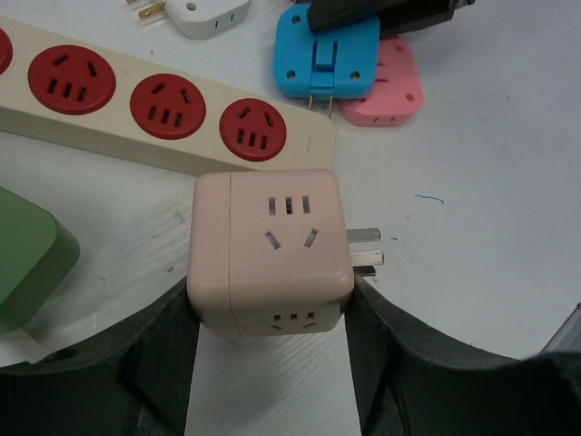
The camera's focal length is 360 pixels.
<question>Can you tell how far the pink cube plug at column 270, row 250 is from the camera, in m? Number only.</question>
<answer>0.120</answer>
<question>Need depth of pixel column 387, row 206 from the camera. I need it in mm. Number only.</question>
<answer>240</answer>
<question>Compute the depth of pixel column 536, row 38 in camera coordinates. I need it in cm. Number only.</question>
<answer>33.7</answer>
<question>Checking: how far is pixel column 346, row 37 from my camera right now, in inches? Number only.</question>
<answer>8.6</answer>
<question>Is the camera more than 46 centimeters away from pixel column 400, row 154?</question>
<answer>no</answer>
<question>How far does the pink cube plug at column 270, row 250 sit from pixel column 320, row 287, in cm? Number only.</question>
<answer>2.1</answer>
